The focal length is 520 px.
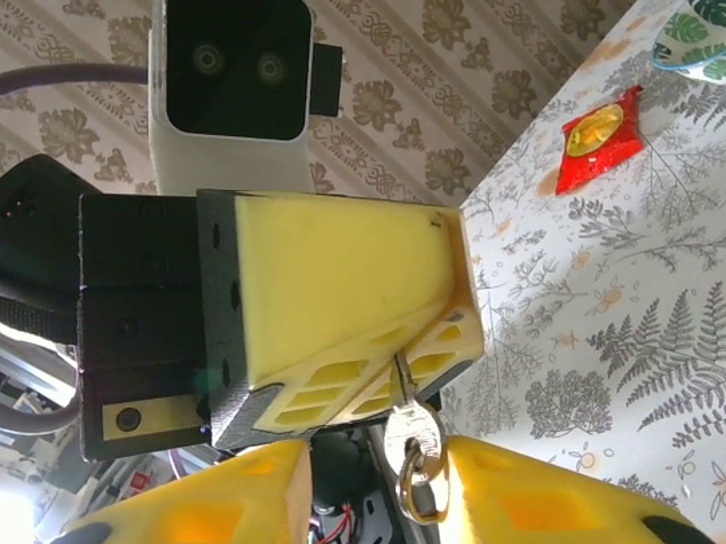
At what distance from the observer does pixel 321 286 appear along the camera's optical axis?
83 mm

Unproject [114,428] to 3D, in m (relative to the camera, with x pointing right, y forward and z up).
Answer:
(-0.063, 0.132, -0.039)

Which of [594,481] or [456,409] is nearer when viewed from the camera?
[594,481]

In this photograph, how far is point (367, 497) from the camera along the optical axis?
43.3 cm

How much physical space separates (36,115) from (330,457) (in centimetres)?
54.6

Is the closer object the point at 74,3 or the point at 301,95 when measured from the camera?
the point at 301,95

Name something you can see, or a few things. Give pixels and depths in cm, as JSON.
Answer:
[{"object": "key", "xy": [405, 432], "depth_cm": 9.6}, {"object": "tabletop", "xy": [683, 346], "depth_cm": 30.1}]

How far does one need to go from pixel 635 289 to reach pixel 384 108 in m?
0.443

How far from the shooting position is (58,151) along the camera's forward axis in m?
0.648

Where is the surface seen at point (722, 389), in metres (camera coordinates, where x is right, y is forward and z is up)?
(0.187, 0.268, -0.061)

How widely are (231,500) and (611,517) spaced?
0.048m

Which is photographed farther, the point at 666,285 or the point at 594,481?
the point at 666,285

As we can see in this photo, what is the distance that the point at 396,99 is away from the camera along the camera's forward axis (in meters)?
0.698

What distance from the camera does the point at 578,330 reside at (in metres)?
0.375

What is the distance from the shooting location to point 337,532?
42.9 cm

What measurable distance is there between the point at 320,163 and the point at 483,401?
414 millimetres

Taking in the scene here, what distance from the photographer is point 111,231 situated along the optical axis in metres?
0.130

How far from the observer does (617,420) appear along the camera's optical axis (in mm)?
306
